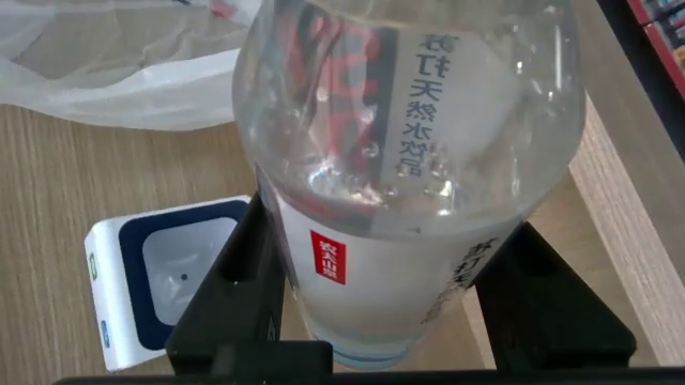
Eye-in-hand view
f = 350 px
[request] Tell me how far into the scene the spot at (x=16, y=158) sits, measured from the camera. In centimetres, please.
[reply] 25.4 centimetres
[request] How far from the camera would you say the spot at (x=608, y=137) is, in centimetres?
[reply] 19.6 centimetres
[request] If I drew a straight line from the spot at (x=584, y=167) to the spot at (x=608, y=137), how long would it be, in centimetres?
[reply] 2.0 centimetres
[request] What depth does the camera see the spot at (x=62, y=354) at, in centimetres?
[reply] 23.4 centimetres
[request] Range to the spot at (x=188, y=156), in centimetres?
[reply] 32.7 centimetres
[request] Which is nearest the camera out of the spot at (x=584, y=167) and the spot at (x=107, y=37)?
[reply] the spot at (x=584, y=167)
